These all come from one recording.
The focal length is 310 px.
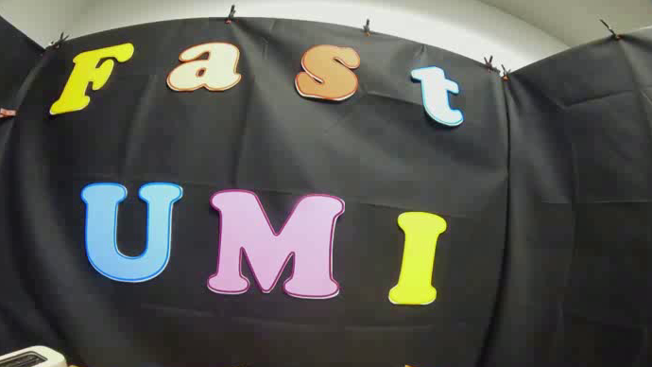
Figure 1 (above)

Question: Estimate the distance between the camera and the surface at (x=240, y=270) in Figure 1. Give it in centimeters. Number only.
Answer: 77.7

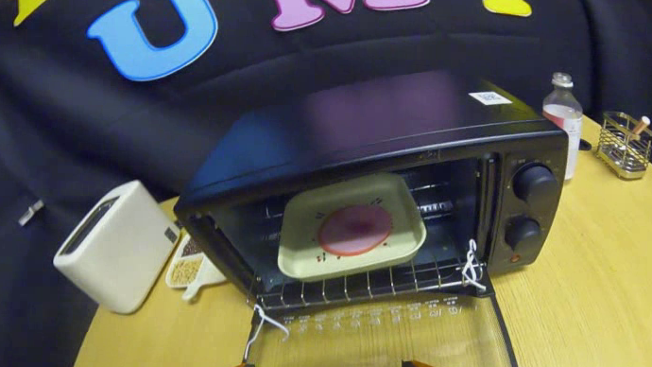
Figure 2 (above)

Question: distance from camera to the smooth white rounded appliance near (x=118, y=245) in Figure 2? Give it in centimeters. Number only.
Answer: 41.2

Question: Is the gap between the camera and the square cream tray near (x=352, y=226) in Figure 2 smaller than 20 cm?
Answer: no

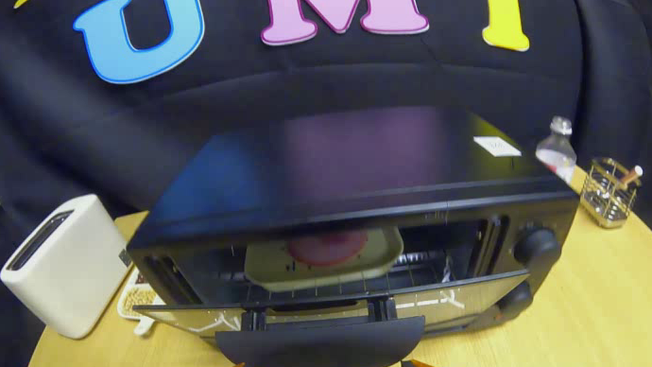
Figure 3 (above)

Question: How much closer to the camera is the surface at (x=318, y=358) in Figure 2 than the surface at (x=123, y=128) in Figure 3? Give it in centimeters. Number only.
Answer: 39.6

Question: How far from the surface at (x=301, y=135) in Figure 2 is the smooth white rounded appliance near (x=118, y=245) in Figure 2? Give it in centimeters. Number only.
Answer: 36.9

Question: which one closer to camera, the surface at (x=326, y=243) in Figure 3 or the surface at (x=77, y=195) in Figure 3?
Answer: surface at (x=326, y=243) in Figure 3

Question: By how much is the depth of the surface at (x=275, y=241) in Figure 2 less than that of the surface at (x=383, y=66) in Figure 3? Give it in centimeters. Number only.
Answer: 29.7

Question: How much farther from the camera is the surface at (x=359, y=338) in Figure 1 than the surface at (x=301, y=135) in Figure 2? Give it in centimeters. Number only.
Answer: 49.8

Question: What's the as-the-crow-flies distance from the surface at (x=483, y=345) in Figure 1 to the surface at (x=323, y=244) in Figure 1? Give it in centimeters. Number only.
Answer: 73.3

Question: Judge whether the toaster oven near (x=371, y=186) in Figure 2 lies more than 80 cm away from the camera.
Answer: no

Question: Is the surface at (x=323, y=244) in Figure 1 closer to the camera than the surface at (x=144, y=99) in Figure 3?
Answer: no

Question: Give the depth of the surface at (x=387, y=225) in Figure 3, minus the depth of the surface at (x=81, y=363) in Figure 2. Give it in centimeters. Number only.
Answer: -18.2

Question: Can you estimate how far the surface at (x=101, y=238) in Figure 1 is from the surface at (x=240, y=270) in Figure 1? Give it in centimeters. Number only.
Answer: 44.5

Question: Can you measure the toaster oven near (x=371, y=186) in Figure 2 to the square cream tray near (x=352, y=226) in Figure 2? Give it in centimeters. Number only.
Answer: 7.2

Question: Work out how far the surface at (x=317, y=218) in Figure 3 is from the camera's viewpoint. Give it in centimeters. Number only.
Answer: 17.3

